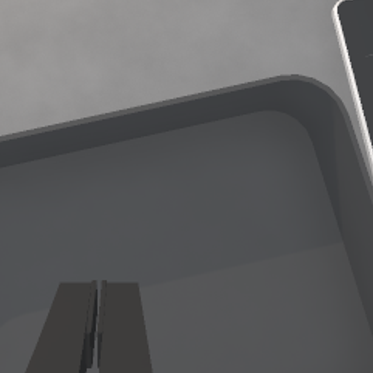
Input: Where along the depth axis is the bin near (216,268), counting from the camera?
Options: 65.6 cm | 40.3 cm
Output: 40.3 cm
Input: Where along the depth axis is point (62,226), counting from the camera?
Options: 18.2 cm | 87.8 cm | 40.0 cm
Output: 40.0 cm
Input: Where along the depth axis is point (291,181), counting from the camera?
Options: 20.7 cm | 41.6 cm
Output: 41.6 cm
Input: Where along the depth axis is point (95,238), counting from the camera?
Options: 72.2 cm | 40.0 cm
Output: 40.0 cm
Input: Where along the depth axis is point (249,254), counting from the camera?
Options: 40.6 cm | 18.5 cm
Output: 40.6 cm
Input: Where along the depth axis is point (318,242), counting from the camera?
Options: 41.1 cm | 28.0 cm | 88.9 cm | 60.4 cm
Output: 41.1 cm
